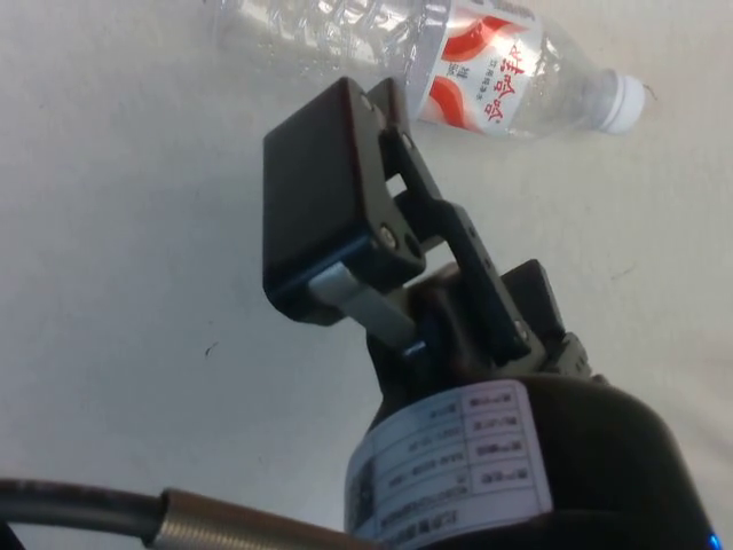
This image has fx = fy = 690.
(1) What distance is the spot at pixel column 215, row 122 from the camera at? Round it.
Solution: Roughly 41 cm.
(2) Quick one: depth of the spot at pixel column 238, row 111? Round it.
Solution: Roughly 41 cm.
(3) Depth of the spot at pixel column 678, row 351 from the viewer? Round it.
Solution: Roughly 53 cm.
(4) how far away is the spot at pixel column 139, row 25 from the camera in this shot
Round it.
Solution: Roughly 38 cm.
(5) Camera-to-spot at pixel column 672, row 138 range? Round it.
Solution: Roughly 43 cm.
